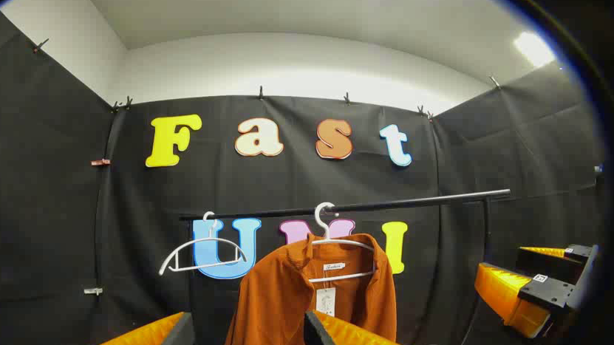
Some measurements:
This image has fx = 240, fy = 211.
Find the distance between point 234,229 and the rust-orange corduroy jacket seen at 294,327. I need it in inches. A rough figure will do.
My estimate is 26 inches.

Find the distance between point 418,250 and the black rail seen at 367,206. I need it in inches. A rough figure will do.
My estimate is 34 inches.

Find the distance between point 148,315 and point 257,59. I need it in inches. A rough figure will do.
My estimate is 85 inches.

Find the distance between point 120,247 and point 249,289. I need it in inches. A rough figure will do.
My estimate is 34 inches.

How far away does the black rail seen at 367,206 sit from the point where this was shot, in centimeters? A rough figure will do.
It's 50 centimeters away.

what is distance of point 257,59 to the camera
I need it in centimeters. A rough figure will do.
The depth is 175 centimeters.

